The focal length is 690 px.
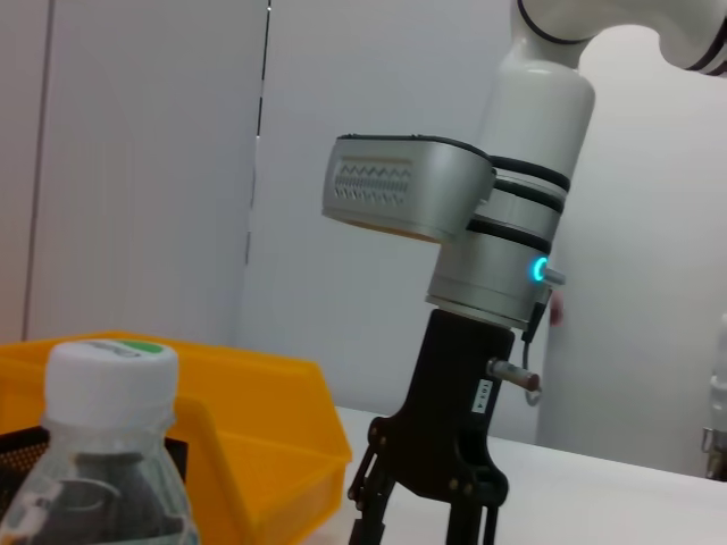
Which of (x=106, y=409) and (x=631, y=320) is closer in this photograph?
(x=106, y=409)

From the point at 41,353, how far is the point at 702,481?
0.62 metres

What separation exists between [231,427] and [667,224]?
2.28 metres

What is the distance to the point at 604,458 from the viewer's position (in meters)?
2.50

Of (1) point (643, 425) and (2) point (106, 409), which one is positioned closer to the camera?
(2) point (106, 409)

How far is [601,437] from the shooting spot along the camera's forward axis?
2497 mm

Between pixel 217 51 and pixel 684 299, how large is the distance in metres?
2.11

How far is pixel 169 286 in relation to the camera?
743 mm

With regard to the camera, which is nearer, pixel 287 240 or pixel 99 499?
pixel 99 499

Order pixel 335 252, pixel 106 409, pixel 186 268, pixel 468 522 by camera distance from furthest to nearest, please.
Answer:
pixel 335 252 > pixel 186 268 > pixel 468 522 > pixel 106 409

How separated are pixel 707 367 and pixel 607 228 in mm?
579

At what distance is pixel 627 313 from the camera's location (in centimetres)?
247.0

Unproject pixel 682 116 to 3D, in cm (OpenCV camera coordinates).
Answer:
(111.8, -54.6, 239.8)

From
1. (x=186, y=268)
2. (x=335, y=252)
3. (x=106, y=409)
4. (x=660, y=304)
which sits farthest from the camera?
(x=660, y=304)

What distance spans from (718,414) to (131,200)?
200.7 centimetres

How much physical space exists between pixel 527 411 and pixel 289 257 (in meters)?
0.35

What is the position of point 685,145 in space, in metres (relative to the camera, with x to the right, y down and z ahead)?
(1.132, -0.446, 2.403)

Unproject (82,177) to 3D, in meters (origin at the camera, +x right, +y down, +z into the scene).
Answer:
(-0.229, -0.082, 0.584)

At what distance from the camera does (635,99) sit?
2.43 meters

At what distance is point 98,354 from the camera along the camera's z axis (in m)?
0.17

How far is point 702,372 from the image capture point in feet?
7.88

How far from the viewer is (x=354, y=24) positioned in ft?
2.88

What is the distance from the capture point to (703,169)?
7.855ft
